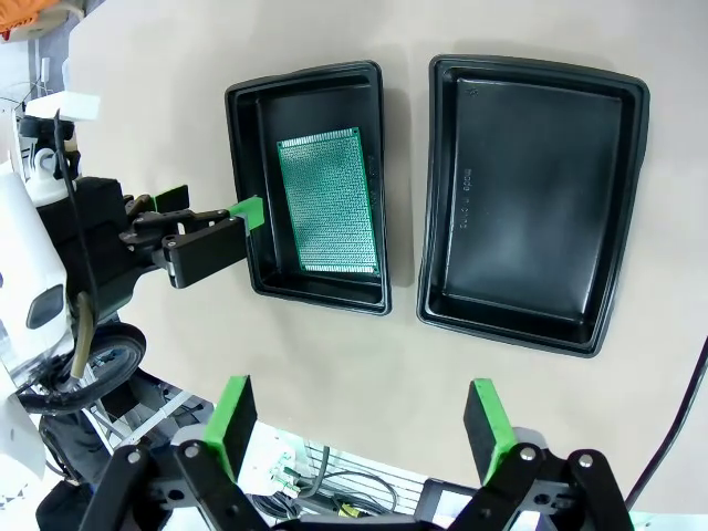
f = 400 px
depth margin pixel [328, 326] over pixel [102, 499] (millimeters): 319
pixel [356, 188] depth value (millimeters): 313
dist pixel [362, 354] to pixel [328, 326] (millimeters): 43
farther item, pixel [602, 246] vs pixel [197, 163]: pixel [197, 163]
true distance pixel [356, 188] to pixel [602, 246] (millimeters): 193
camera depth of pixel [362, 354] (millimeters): 380
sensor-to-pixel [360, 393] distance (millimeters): 403
